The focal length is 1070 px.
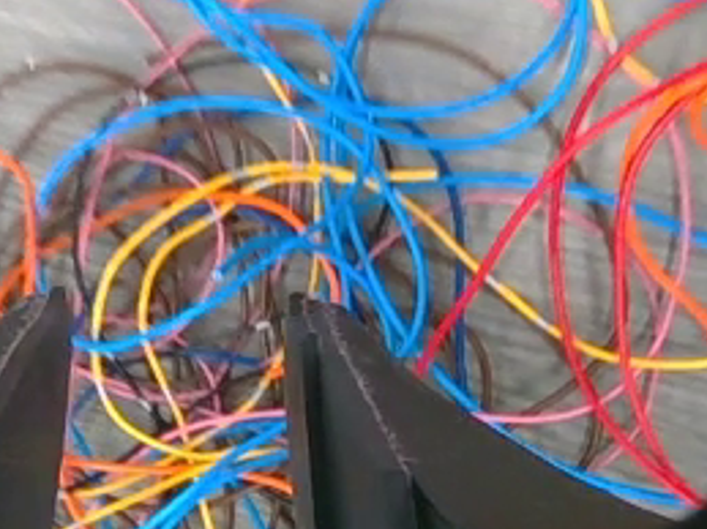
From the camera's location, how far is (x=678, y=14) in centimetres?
23.2

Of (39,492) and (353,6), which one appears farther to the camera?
(353,6)

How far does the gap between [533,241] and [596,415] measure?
0.038 m

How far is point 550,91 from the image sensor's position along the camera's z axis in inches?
9.33

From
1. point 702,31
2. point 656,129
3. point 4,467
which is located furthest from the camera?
point 702,31

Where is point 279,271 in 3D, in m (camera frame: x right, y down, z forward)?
(-0.017, 0.001, 0.245)

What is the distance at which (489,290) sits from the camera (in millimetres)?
240

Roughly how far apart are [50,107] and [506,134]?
0.117 m

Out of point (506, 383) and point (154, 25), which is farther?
point (154, 25)

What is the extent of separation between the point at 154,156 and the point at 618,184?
10.3 cm

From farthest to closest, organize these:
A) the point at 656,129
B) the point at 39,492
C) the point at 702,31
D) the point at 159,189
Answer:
the point at 159,189
the point at 702,31
the point at 656,129
the point at 39,492

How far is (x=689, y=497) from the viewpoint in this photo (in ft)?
0.733

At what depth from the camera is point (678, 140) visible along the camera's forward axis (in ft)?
0.748

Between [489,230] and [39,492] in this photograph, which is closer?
[39,492]

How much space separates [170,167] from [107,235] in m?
0.027

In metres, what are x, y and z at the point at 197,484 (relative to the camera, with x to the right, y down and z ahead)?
(-0.035, 0.049, 0.240)

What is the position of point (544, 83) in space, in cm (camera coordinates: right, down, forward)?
(4.1, -3.9, 23.8)

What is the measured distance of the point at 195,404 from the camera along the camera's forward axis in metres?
0.245

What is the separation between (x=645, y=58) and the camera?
0.765 ft

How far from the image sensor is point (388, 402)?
0.106m

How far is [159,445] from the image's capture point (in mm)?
244

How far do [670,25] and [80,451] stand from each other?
0.549ft
